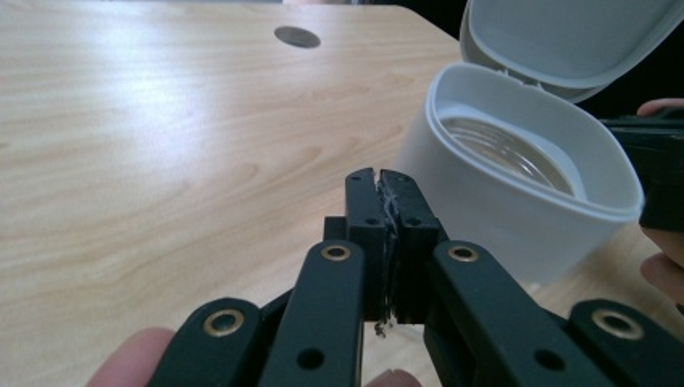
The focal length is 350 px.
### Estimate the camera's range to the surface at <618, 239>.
approx. 28.0 cm

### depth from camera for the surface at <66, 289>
approx. 14.4 cm

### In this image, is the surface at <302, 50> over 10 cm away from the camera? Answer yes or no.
yes

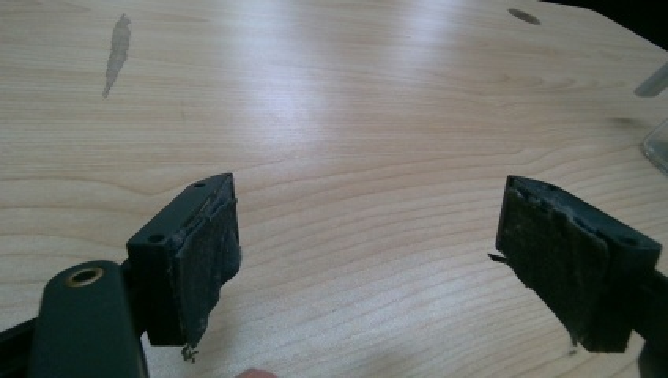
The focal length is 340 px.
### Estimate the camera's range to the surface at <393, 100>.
approx. 23.0 cm

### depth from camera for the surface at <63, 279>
approx. 6.0 cm

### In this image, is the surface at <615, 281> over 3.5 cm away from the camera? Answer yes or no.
yes

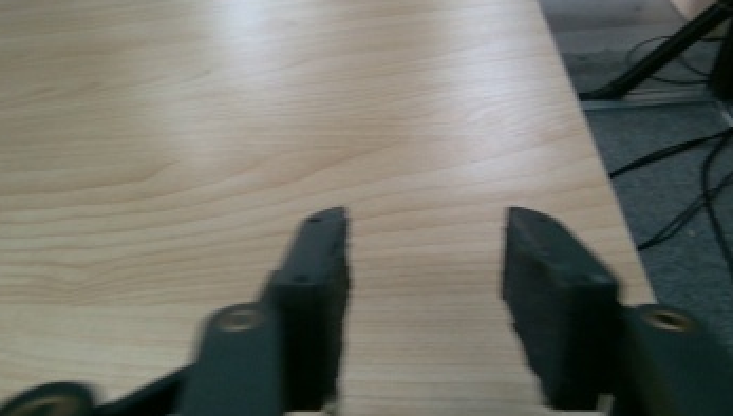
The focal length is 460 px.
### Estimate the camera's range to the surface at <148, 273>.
approx. 18.8 cm

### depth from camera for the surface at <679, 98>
approx. 117.6 cm

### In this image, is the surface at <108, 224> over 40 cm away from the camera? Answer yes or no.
no

